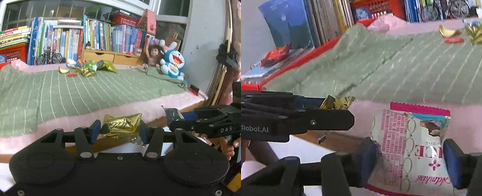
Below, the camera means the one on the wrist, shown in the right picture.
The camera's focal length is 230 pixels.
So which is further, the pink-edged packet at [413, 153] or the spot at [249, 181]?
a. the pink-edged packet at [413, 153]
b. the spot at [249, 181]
a. the pink-edged packet at [413, 153]

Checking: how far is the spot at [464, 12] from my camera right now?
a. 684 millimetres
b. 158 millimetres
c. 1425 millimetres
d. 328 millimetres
a. 684 millimetres

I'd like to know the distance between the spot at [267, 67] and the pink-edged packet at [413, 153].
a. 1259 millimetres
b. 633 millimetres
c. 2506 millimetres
b. 633 millimetres

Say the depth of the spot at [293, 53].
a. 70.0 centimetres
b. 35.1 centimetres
a. 70.0 centimetres

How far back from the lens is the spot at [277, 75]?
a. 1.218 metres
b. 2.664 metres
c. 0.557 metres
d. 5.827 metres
c. 0.557 metres

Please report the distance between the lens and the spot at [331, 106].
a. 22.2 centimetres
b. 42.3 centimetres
a. 22.2 centimetres

